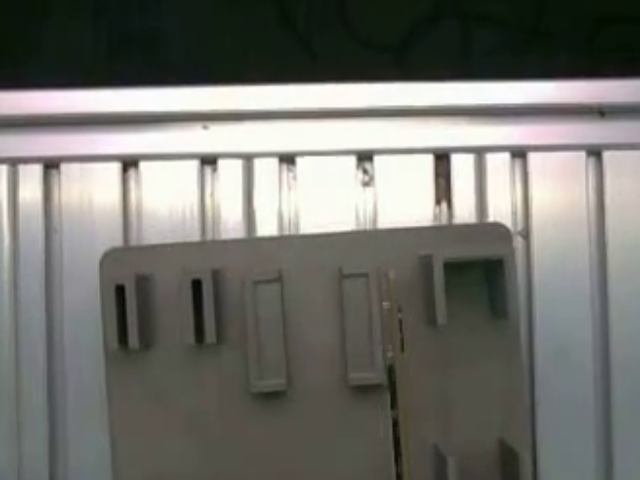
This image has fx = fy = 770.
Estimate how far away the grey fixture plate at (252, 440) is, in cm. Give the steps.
Actual size ~ 21.0 cm
Opposite edges: (112, 449), (531, 420)
Apparent size = sqrt((531 - 112)**2 + (449 - 420)**2) = 420 px
Depth = focal length * actual size / apparent size = 770 * 21.0 / 420 = 38.5 cm
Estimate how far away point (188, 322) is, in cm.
36.5
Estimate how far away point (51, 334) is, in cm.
39.1
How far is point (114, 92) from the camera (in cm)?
39.5
